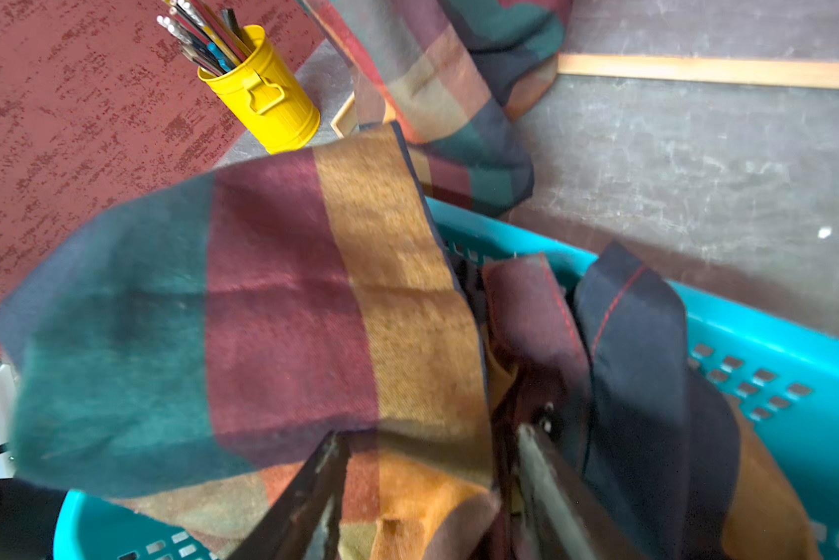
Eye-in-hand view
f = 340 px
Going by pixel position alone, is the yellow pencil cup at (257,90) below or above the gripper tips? Above
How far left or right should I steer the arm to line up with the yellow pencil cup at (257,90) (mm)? 203 mm to the left
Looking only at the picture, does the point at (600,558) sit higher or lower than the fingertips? Lower
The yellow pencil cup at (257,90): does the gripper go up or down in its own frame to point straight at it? Up
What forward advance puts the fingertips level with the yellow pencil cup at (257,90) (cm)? Roughly 36.5 cm
